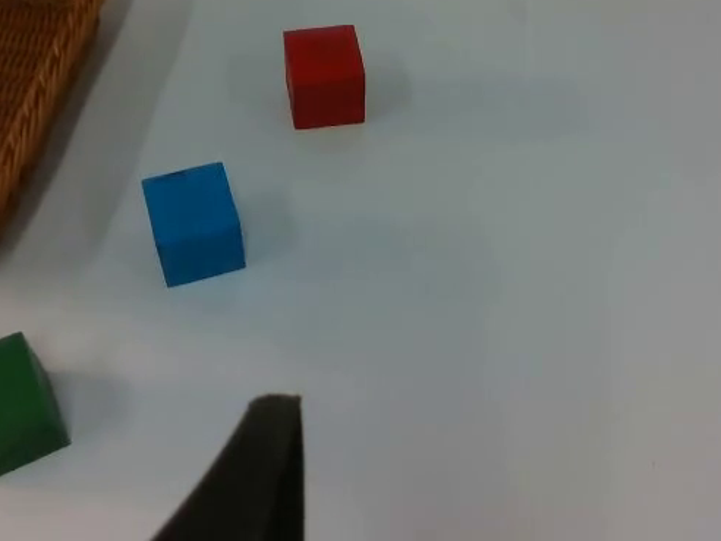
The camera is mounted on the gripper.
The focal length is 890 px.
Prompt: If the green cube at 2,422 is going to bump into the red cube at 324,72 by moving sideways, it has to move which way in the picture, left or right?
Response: right

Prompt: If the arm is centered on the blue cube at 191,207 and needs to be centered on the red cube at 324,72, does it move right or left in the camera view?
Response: right

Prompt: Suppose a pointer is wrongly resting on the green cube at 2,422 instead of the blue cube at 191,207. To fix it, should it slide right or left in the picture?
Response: right

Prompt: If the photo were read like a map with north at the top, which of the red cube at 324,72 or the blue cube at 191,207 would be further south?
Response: the blue cube

